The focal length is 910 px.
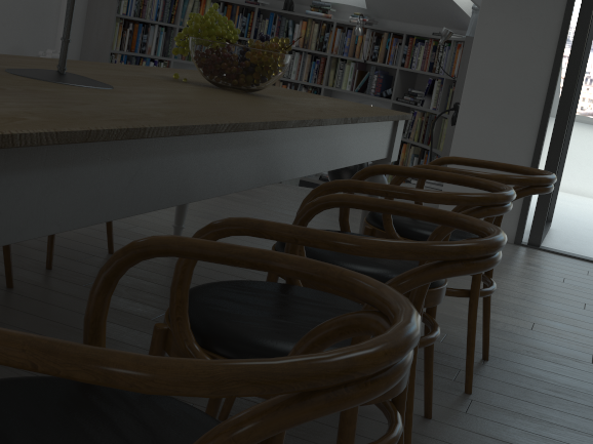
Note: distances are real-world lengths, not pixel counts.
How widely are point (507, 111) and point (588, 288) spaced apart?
139 cm

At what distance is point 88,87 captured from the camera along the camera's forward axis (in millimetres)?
2195

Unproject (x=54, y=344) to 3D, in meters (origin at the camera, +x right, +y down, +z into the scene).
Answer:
(-0.20, 0.10, 0.78)

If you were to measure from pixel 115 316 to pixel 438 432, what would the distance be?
1.14m

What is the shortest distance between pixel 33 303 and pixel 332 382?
2.41m

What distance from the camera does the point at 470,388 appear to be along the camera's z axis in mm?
2937

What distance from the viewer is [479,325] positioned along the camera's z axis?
3768 millimetres

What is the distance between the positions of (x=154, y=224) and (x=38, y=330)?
1748mm

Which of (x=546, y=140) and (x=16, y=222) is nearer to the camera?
(x=16, y=222)

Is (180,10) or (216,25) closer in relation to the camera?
(216,25)

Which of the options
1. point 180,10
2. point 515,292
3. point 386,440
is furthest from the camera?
point 180,10

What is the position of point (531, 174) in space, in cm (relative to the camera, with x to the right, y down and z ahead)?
(82, -16, 315)

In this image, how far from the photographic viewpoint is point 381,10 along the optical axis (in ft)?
34.1

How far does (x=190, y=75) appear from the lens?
3.57m

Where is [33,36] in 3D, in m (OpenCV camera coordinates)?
(-2.61, -1.84, 9.00)

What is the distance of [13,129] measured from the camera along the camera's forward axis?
4.29 feet

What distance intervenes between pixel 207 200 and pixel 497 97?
1.96 meters

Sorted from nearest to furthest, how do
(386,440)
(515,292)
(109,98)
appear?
1. (386,440)
2. (109,98)
3. (515,292)

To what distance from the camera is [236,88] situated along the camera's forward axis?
3.03m

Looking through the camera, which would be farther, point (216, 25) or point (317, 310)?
point (216, 25)

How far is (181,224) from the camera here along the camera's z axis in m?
4.10

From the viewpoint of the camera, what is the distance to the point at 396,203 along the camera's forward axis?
191 centimetres

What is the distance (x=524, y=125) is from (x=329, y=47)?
5080 millimetres
